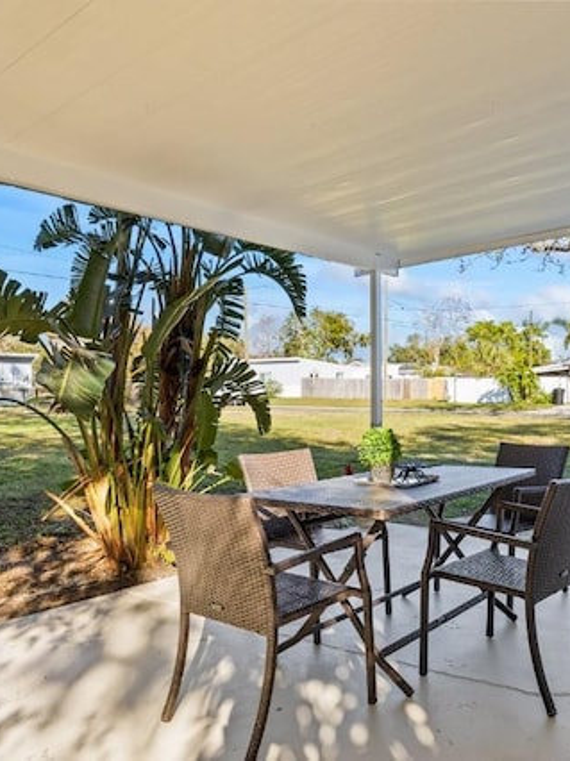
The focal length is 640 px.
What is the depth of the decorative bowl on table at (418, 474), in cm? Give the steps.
Edge pixels: (391, 482), (438, 476)
True span ≈ 23.6 cm
Span in the image = √((438 − 391)² + (482 − 476)²) = 47 px
Depth = focal length × true span ÷ span in the image = 640 × 23.6 ÷ 47 = 321.4 cm
